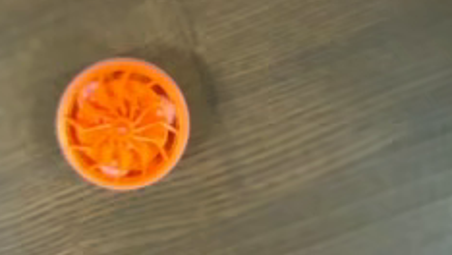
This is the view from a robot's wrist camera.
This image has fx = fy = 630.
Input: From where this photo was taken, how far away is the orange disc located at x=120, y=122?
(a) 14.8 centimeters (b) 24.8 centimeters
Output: b
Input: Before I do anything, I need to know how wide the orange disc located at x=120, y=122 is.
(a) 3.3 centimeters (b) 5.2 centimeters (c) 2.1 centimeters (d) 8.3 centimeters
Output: b
